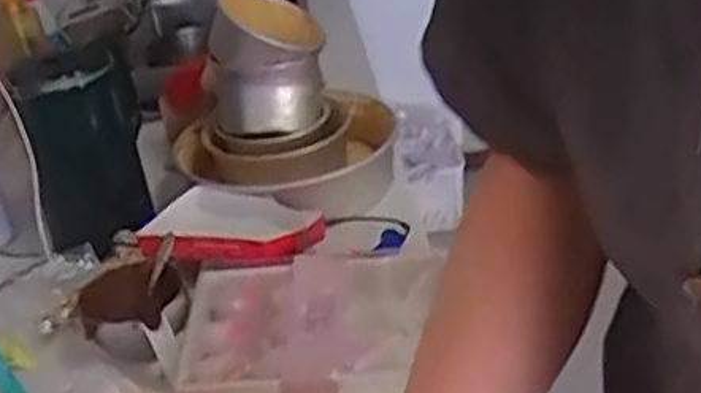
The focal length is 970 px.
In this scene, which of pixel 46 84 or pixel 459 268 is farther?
pixel 46 84

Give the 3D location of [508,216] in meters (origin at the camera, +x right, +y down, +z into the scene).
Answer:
(0.074, 0.009, 0.460)

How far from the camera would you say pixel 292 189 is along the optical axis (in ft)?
4.151

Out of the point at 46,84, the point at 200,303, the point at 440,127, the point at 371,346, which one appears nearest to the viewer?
the point at 371,346

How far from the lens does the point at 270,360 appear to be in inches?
37.36

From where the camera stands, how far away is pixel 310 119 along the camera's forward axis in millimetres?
1419

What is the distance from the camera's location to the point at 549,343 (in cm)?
47.2

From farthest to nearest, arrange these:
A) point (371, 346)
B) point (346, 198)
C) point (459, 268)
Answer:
point (346, 198)
point (371, 346)
point (459, 268)

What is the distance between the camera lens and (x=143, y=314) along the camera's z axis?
41.35 inches

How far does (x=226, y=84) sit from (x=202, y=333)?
493 mm

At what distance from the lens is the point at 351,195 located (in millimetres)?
1311

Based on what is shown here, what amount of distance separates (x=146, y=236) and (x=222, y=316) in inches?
7.13

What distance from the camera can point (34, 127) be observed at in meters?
1.150

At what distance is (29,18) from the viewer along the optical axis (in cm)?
168.3

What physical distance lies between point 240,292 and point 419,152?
171.3cm

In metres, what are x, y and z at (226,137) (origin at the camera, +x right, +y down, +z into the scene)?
(-0.182, -0.087, 1.419)

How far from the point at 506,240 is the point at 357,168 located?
0.876 m

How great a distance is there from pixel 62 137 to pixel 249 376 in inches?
17.78

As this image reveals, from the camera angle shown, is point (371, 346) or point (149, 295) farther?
point (149, 295)

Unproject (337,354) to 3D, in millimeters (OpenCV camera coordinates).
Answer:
(-13, 154, 948)

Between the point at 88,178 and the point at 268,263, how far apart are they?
0.296 metres

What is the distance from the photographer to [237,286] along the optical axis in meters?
1.089

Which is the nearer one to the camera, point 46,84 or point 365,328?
point 365,328
